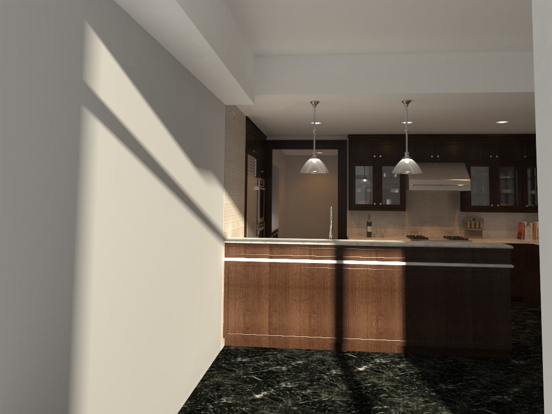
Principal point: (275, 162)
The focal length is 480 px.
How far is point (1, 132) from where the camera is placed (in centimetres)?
153

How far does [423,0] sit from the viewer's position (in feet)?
11.5

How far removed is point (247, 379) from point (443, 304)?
2.05 m

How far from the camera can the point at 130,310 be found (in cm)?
255

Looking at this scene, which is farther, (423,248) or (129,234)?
(423,248)

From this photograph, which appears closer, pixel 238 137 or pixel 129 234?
pixel 129 234

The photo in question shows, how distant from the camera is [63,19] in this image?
6.20 feet

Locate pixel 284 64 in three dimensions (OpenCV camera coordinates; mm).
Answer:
(87, -1005, 4929)

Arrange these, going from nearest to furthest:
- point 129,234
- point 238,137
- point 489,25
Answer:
point 129,234 → point 489,25 → point 238,137

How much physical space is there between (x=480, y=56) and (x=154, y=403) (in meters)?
4.16

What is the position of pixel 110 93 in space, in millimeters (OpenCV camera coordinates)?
(-802, -331, 2303)

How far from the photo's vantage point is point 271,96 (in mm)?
4983

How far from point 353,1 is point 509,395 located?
329 centimetres

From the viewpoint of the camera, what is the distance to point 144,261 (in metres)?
2.74

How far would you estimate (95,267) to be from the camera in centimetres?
216

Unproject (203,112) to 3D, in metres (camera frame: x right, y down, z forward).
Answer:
(-0.62, -0.42, 4.06)

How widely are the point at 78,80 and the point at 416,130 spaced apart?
6153 millimetres

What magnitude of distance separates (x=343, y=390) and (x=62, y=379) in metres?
2.56

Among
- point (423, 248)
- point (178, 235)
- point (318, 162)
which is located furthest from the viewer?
point (318, 162)

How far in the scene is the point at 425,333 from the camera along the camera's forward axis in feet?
15.3

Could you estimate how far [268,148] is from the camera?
8.30m

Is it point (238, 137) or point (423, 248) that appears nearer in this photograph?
point (423, 248)

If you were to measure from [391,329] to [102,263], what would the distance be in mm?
3362
